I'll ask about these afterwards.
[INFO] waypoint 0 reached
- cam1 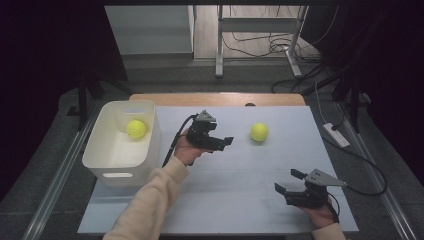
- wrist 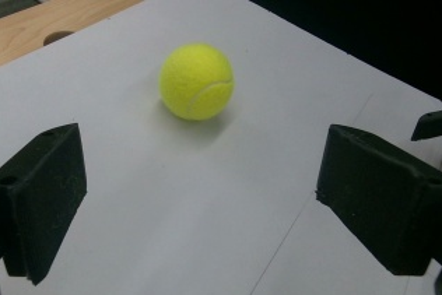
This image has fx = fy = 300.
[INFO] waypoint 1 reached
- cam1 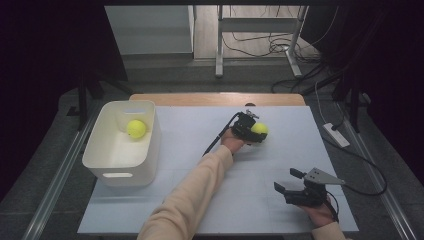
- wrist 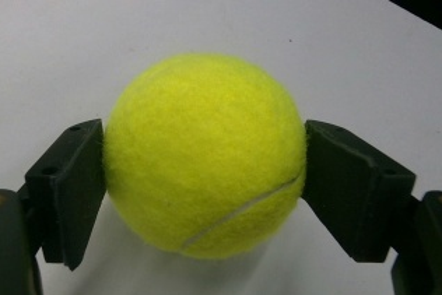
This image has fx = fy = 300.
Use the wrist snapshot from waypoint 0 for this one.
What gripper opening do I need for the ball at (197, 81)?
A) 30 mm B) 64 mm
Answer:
B
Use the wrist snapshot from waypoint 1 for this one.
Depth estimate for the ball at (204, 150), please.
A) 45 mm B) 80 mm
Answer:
B
